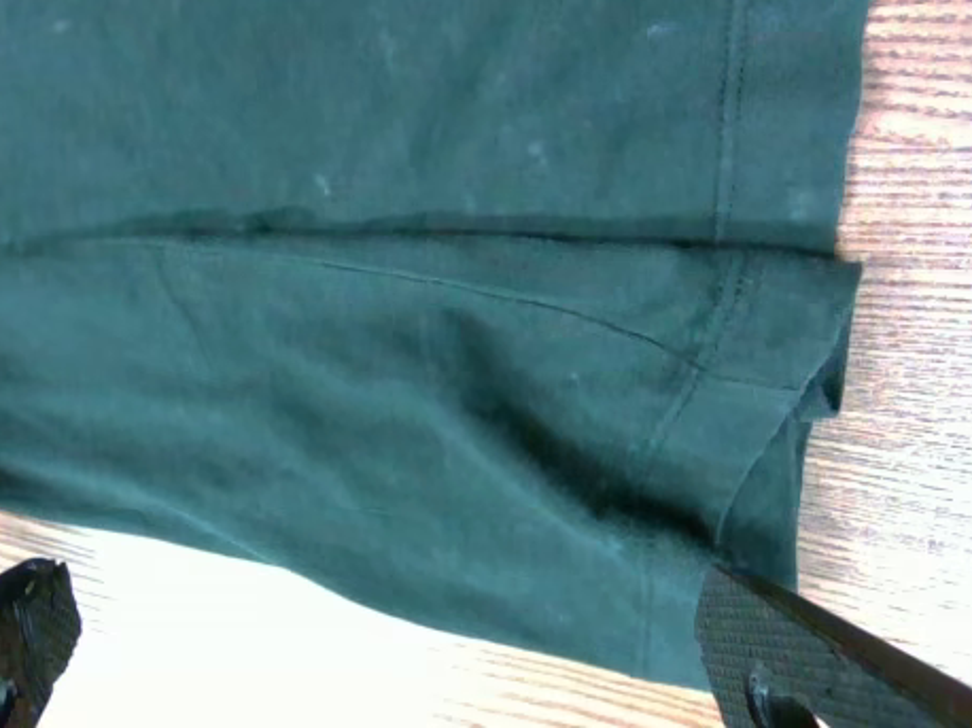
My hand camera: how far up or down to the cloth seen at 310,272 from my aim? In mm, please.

6 mm up in the wrist view.

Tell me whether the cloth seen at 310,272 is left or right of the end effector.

Going by the photo, left.

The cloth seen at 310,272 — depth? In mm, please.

Its depth is about 201 mm.

